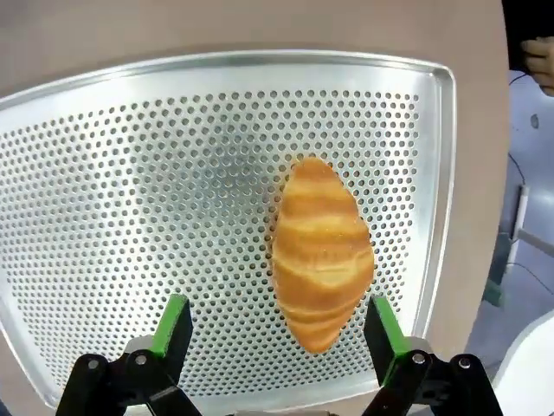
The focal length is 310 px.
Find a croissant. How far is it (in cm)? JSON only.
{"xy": [322, 251], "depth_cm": 17.7}
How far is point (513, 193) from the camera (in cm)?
134.0
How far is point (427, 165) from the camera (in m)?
0.221
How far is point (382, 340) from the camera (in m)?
0.106
